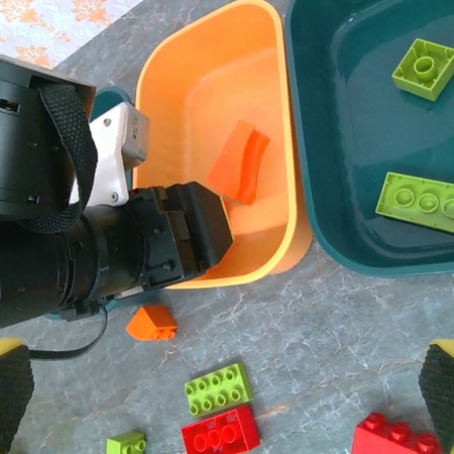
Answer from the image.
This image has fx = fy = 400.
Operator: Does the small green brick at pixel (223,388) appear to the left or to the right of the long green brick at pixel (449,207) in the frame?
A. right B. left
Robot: B
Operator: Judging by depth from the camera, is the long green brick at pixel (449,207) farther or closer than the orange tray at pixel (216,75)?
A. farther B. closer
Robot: B
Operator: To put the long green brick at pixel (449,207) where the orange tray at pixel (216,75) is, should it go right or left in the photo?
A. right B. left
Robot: B
